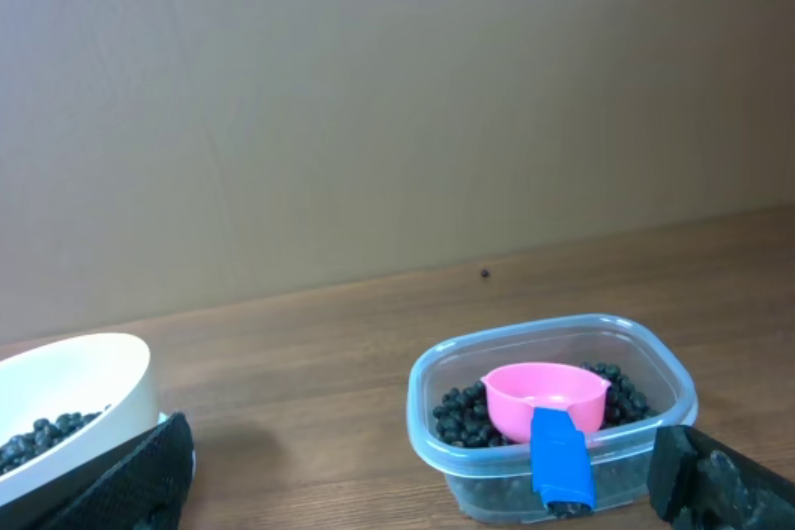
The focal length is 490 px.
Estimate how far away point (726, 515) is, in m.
0.08
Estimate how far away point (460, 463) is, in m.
0.25
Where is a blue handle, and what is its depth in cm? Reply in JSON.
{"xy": [562, 457], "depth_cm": 20.8}
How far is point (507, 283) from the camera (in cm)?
57.1
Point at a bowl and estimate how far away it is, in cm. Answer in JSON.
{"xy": [44, 413], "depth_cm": 37.6}
